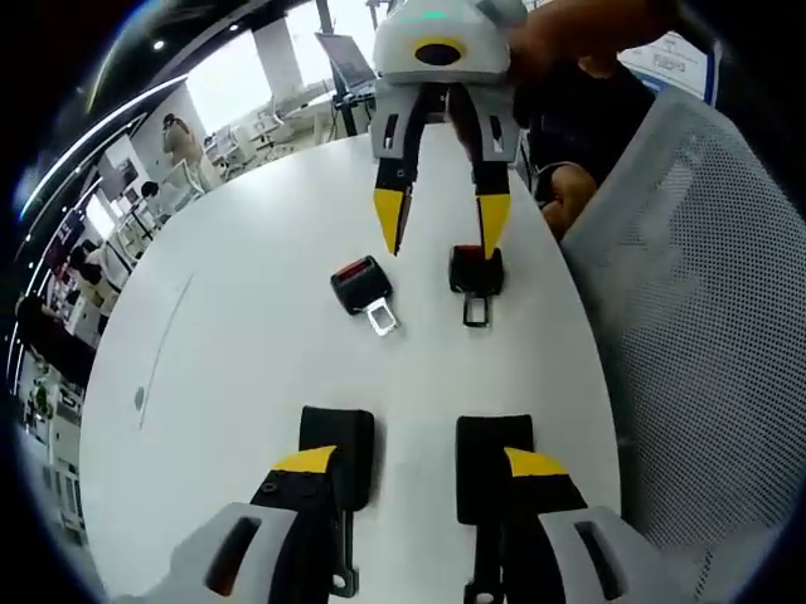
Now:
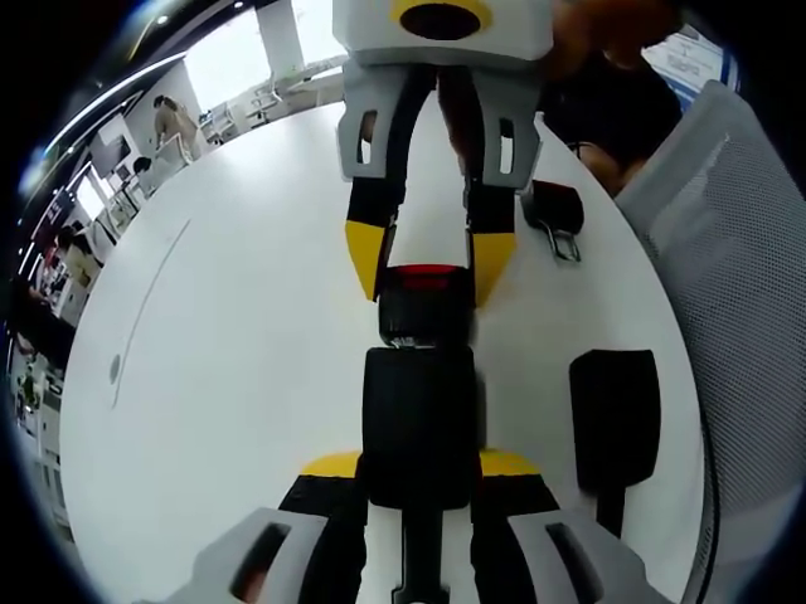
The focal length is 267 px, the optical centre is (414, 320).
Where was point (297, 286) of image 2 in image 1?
[271, 344]
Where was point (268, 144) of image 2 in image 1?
[258, 194]
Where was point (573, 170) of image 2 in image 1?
[521, 211]
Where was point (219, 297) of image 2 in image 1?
[218, 348]
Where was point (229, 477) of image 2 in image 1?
[226, 478]
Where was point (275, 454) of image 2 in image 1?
[254, 464]
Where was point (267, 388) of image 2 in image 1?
[251, 419]
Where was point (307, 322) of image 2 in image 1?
[276, 374]
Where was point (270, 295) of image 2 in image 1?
[252, 350]
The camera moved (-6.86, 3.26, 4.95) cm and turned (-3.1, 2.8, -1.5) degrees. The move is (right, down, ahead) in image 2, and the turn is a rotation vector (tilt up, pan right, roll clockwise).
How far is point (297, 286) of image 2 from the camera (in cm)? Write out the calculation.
In image 1: (271, 344)
Lens distortion: too large to triangulate
Depth ≈ 18.1 cm
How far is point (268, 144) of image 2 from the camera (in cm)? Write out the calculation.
In image 1: (258, 194)
Lens distortion: too large to triangulate
Depth ≈ 36.0 cm
